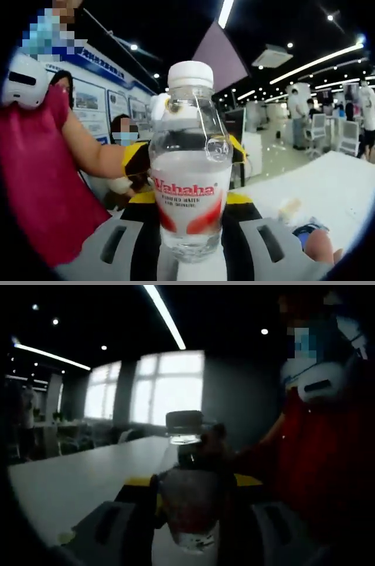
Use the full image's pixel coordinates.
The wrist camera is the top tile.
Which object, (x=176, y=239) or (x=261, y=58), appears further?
(x=261, y=58)

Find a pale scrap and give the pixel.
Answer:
(290, 208)

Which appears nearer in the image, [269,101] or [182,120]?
[182,120]

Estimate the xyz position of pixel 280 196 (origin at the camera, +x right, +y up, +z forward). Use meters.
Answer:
(0.372, -0.243, 0.372)

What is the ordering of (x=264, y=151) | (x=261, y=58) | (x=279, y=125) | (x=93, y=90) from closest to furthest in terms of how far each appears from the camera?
(x=93, y=90) < (x=261, y=58) < (x=264, y=151) < (x=279, y=125)

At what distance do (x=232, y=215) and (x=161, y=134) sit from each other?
0.069 metres

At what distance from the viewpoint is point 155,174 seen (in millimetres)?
66

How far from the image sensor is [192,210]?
61 mm

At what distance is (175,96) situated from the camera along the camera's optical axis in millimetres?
73

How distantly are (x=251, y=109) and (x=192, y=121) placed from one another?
5.360 meters

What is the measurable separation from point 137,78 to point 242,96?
12.903 feet

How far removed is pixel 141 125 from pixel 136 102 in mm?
597

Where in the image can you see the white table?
[334,175]

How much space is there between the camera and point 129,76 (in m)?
2.371

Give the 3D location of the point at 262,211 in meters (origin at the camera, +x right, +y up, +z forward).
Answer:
(0.259, -0.264, 0.336)

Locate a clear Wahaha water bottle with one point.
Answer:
[190, 175]

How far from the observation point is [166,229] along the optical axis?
0.231 feet

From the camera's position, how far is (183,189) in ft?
0.197

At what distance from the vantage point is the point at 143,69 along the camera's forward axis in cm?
288.5

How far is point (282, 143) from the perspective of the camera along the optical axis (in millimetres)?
3395
